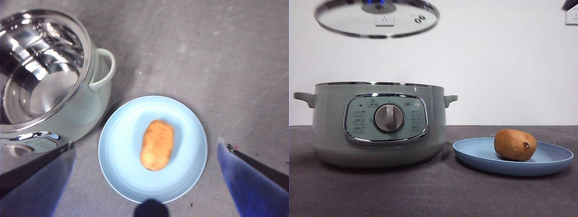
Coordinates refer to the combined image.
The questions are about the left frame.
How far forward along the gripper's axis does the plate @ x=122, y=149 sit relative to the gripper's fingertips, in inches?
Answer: Around 8.9 in.
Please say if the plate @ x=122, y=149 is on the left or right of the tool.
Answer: Left.
